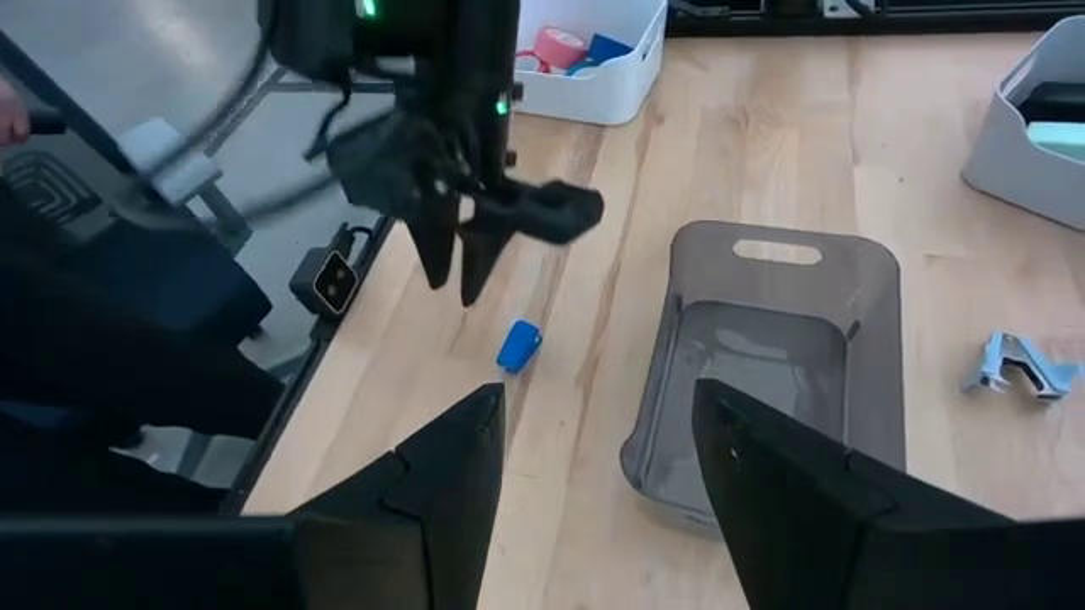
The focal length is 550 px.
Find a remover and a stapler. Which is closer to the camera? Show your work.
Remover: at (1023, 363), depth ≈ 34.9 cm
Stapler: at (519, 344), depth ≈ 41.8 cm
Compare the depths: 34.9 < 41.8
Closer to the camera: remover
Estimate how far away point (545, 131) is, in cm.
59.5
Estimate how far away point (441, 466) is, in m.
0.07
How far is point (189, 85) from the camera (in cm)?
257.1
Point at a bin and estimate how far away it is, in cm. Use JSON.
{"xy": [772, 366], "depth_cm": 39.6}
